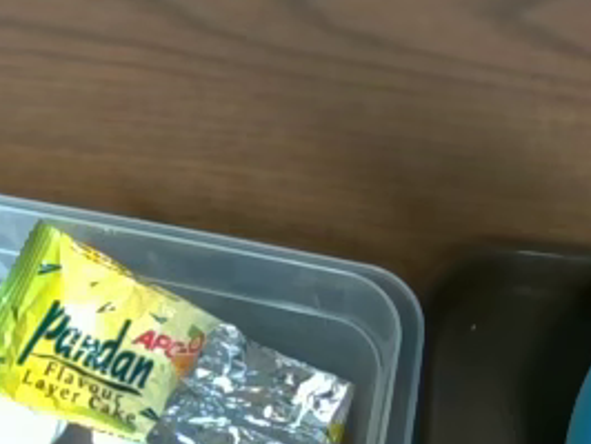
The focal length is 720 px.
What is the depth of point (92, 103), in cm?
37.6
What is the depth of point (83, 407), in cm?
23.8
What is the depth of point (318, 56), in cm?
37.9
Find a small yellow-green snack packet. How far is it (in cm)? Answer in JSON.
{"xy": [85, 347], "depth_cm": 24.1}
